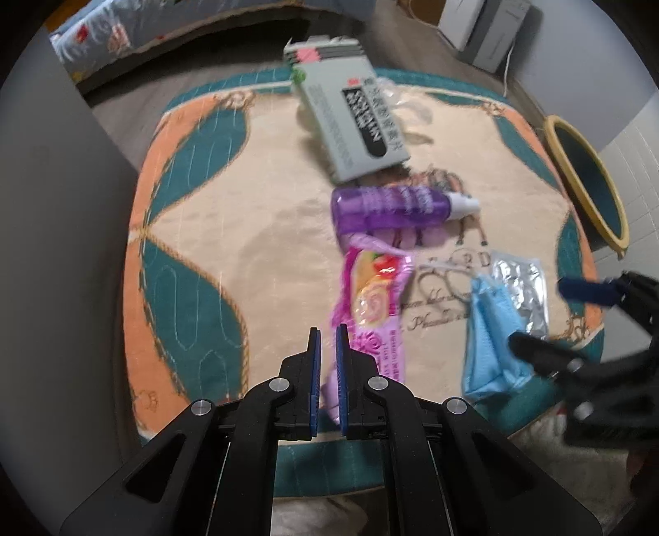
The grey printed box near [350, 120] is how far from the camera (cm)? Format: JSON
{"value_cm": 17.2}
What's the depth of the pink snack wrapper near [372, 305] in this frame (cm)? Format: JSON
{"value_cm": 14.6}
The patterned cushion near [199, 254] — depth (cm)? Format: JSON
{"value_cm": 17.2}
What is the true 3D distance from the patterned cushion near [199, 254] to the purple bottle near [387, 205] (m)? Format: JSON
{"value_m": 0.140}
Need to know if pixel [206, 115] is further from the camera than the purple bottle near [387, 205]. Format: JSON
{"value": true}
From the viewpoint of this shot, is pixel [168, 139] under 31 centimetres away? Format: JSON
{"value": true}
